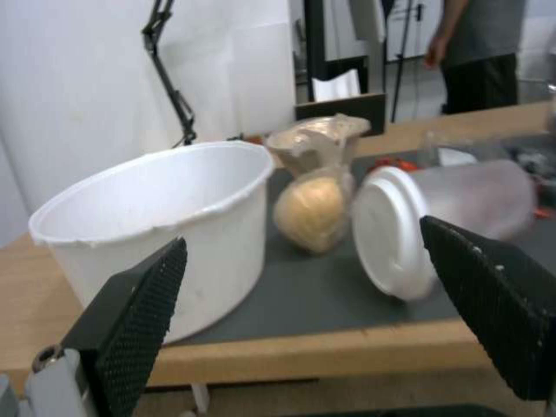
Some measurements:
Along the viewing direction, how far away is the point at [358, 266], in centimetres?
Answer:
~29.8 cm.
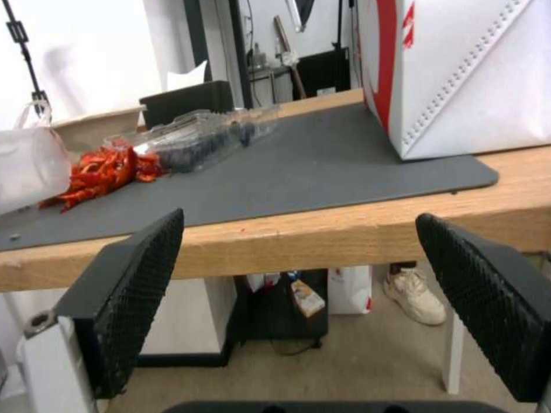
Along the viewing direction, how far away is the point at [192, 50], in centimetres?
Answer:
~95.9 cm.
